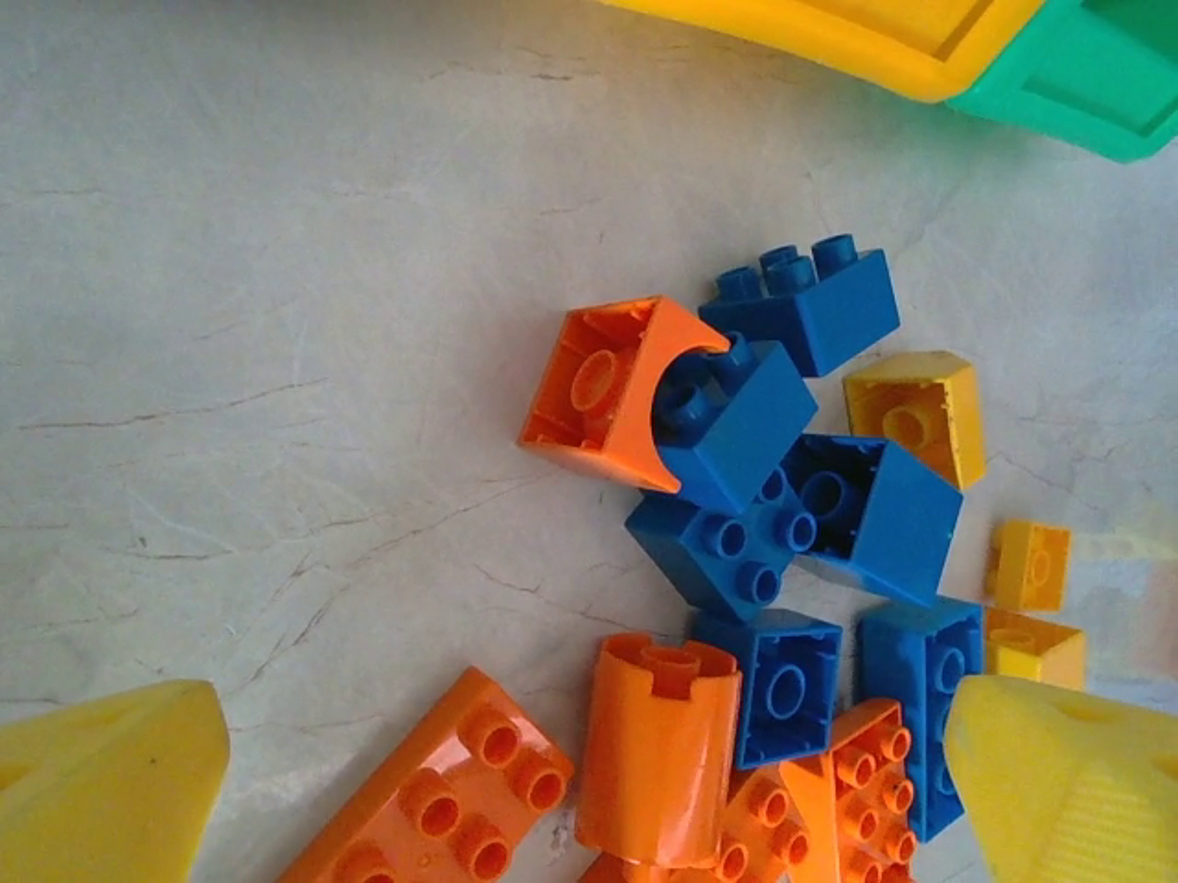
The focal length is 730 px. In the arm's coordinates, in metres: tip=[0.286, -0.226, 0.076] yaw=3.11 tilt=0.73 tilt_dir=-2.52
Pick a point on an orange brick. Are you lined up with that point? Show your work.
Orange brick: pixel (444, 810)
Going straight down, the gripper lands at: (408, 618)
Gap right in the picture: about 0.002 m
Gap up in the picture: about -0.034 m
Picture right, in the arm's axes = (cos(yaw), sin(yaw)) = (cos(3.11), sin(3.11)) = (-1.000, 0.032)
Picture up, in the arm's axes = (-sin(yaw), cos(yaw)) = (-0.032, -1.000)
Move = gap right * picture right + gap up * picture up = 0.002 * (-1.000, 0.032) + (-0.034) * (-0.032, -1.000) = (-0.001, 0.034) m
New position = tip + move = (0.286, -0.226) + (-0.001, 0.034) = (0.285, -0.192) m
Distance to move = sqrt((-0.001)^2 + 0.034^2) = 0.034 m
Lined up (within 0.02 m)? 0.034 >= 0.02, so no
